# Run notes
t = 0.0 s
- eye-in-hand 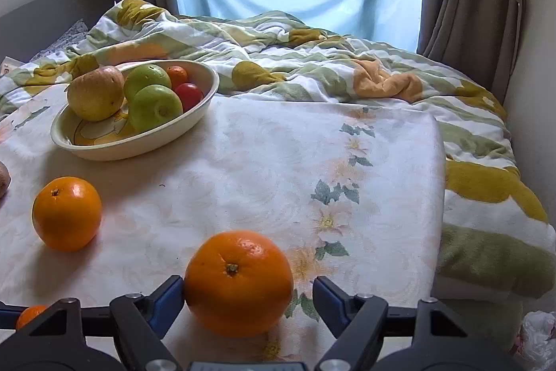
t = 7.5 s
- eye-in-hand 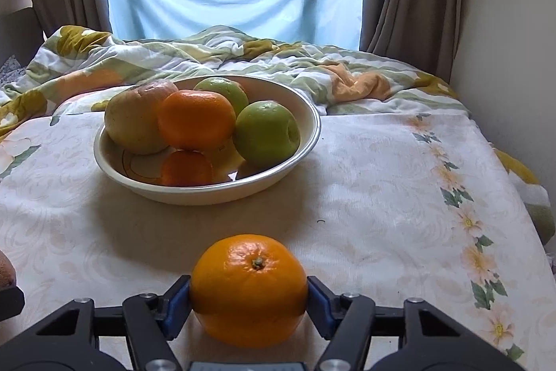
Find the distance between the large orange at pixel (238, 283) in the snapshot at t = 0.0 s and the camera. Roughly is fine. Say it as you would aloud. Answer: twelve centimetres
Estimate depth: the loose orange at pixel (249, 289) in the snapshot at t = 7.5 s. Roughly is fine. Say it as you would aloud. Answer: eleven centimetres
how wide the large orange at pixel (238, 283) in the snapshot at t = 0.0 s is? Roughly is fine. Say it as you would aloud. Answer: five centimetres
